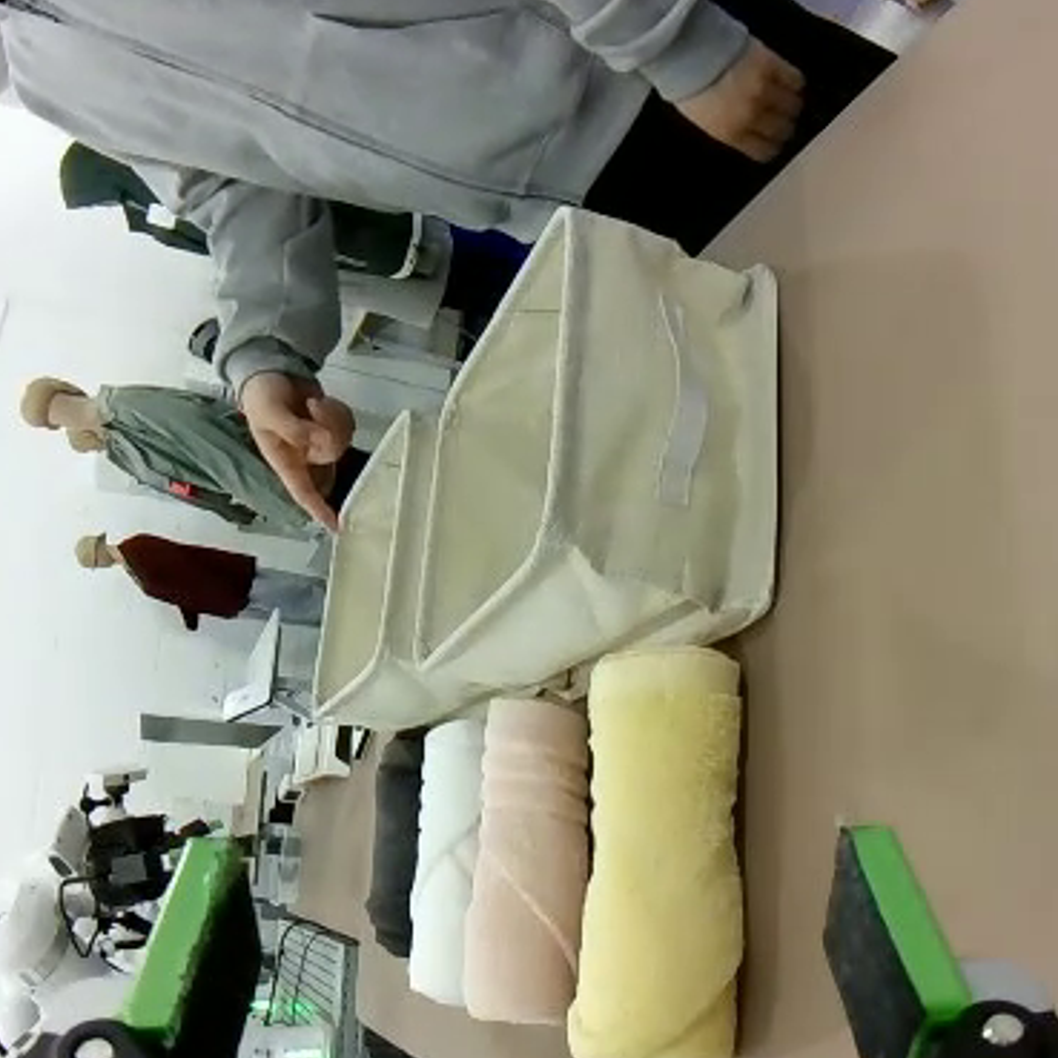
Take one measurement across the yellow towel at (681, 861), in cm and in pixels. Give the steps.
Physical span ≈ 7.1 cm
Edge pixels: (593, 856), (736, 865)
Apparent span = sqrt((736 - 593)^2 + (865 - 856)^2) = 143 px
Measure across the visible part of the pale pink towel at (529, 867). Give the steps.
Physical span ≈ 20.8 cm
Edge pixels: (514, 1022), (546, 702)
Apparent span = sqrt((546 - 514)^2 + (1022 - 702)^2) = 322 px
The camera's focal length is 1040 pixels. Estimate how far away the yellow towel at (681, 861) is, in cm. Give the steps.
Distance from the camera = focal length * physical span / apparent span = 1040 * 7.1 / 143 = 51.6 cm
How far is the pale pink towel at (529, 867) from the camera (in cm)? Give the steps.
Distance from the camera = focal length * physical span / apparent span = 1040 * 20.8 / 322 = 67.2 cm
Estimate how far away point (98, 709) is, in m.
4.58
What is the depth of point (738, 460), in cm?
54.7
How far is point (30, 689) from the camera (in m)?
4.46
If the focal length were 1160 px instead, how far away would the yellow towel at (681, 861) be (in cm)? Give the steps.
Distance from the camera = focal length * physical span / apparent span = 1160 * 7.1 / 143 = 57.6 cm
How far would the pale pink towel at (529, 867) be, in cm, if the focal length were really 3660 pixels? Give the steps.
Distance from the camera = focal length * physical span / apparent span = 3660 * 20.8 / 322 = 236.4 cm
